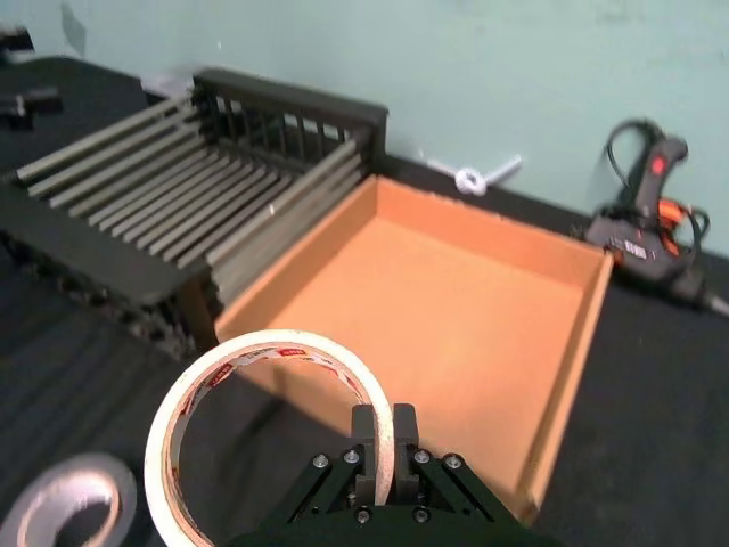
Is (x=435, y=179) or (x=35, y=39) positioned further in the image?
(x=35, y=39)

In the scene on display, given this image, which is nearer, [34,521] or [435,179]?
[34,521]

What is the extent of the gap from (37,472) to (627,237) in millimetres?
412

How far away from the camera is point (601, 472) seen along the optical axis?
246 mm

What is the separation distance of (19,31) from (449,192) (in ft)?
1.31

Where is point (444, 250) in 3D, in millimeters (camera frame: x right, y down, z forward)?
(65, -26, 381)

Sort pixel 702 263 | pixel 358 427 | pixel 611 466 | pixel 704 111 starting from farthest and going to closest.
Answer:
pixel 702 263, pixel 704 111, pixel 611 466, pixel 358 427

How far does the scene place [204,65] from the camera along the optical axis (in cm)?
58.6

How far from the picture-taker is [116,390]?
0.29m

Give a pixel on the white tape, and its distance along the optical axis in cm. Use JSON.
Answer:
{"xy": [269, 429], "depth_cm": 26.6}

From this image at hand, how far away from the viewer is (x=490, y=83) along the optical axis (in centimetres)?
39.7

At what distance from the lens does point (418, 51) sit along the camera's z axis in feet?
1.37

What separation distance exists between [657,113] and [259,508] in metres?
0.39

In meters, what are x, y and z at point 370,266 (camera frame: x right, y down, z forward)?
(0.003, -0.012, 0.366)

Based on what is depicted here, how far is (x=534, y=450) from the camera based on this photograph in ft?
0.81

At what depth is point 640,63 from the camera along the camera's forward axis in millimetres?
327

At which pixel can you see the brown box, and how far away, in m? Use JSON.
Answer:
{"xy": [433, 295], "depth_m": 0.343}

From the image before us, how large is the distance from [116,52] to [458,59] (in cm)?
58.5

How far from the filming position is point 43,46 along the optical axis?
32.17 inches

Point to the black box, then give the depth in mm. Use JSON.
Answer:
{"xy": [204, 195], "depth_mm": 431}
